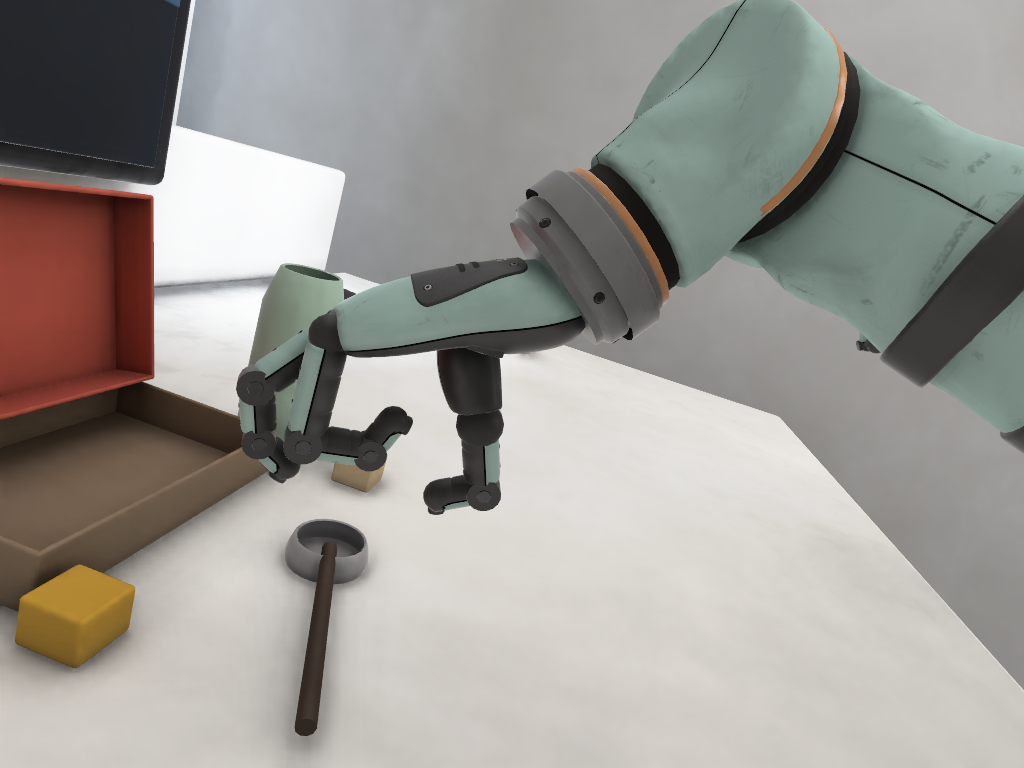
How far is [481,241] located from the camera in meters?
1.587

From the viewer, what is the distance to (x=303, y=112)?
159.9 cm

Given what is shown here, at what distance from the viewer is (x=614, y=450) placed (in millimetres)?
702

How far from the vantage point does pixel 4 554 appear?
25.5 centimetres

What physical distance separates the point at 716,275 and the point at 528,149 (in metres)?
0.534

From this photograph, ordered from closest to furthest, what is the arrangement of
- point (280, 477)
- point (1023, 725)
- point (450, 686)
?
point (280, 477) → point (450, 686) → point (1023, 725)

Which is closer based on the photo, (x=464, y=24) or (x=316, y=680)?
(x=316, y=680)

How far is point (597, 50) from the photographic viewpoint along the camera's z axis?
4.769ft

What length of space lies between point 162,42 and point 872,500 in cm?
163.9

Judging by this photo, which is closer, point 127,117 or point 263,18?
point 127,117

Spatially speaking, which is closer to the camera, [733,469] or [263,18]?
[733,469]

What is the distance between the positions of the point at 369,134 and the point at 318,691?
5.072ft

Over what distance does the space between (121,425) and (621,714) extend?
0.357 m

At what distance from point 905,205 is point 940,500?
1.646 m

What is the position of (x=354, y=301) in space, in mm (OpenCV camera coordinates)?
(-55, -29, 225)

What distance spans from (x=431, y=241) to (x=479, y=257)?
12.9 cm

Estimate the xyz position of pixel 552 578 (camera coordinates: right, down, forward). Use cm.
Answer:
(2.6, 12.4, 40.9)

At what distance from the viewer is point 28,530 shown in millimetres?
304

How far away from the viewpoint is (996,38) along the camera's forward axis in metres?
1.318

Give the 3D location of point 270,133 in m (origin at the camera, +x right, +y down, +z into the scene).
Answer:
(-0.611, -0.633, 1.625)

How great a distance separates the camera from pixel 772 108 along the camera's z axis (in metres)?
0.191

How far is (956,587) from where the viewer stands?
1555 mm

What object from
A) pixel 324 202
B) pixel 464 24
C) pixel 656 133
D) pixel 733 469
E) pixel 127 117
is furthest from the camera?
pixel 464 24
